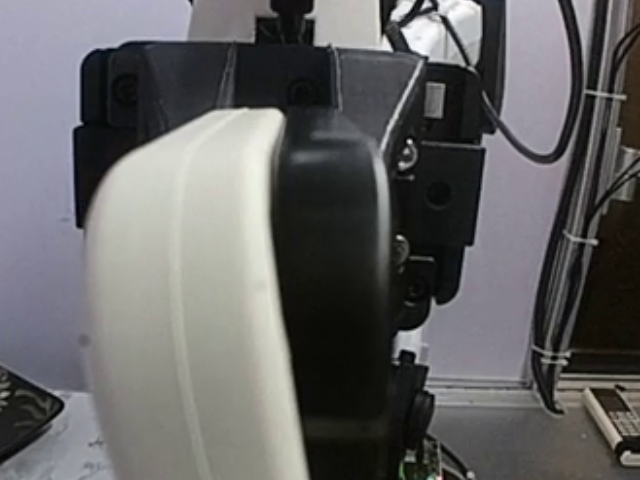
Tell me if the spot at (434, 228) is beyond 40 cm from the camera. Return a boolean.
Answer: false
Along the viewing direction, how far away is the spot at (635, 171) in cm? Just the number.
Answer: 67.6
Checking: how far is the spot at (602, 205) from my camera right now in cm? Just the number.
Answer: 69.3
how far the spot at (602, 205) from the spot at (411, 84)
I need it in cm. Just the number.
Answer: 63.8
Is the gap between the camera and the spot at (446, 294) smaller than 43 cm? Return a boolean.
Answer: true
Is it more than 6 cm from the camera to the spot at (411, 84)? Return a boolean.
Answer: true
